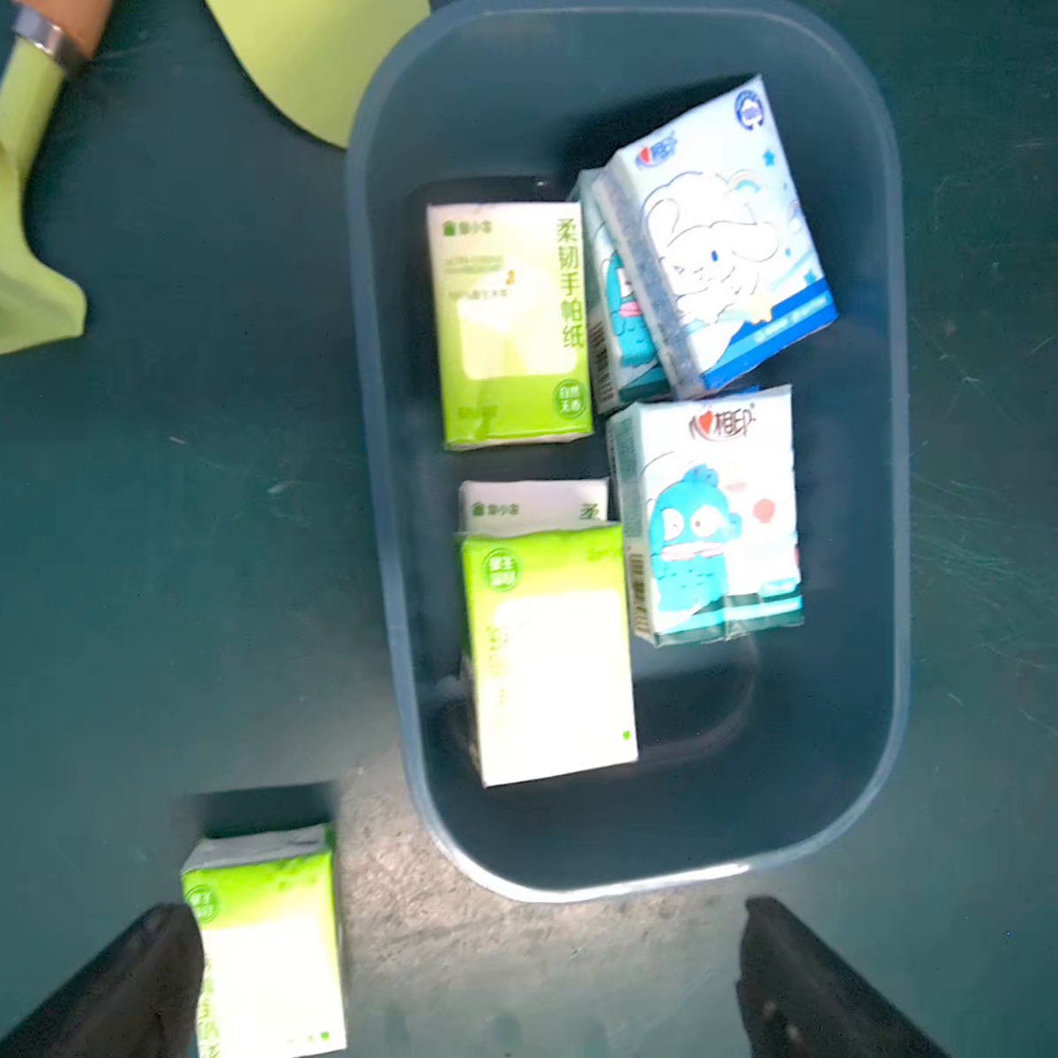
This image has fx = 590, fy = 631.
In reality, the green packet near 507,255 is 2.0 inches wide.
The estimated depth of the light blue cartoon packet near 701,211 from the camera is 7.1 inches.
The light blue cartoon packet near 701,211 and the green packet near 507,255 are 2.4 inches apart.
